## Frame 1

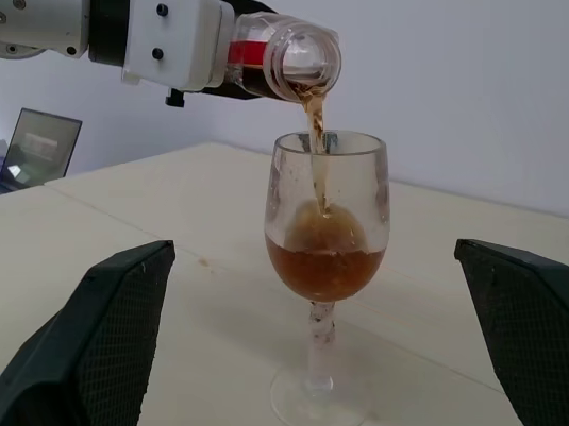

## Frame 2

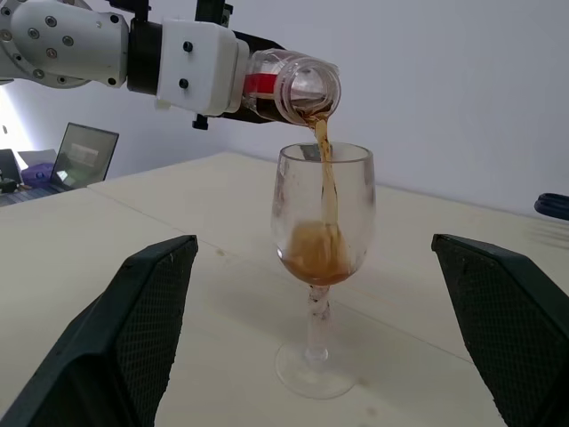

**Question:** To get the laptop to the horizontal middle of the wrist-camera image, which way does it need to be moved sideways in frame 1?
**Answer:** right

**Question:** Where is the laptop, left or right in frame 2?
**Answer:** left

